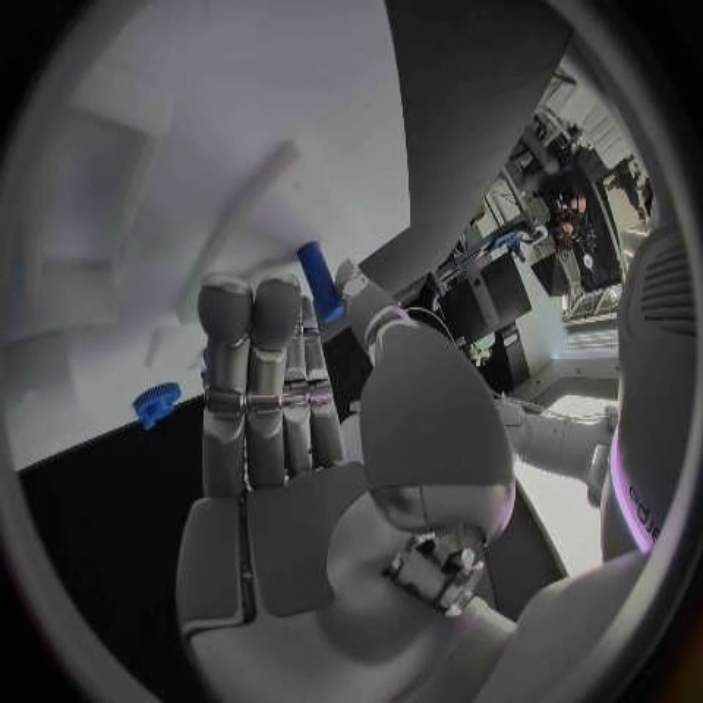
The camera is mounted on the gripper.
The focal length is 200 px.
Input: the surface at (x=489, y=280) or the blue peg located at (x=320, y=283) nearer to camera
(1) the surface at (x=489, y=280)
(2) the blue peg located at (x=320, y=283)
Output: 2
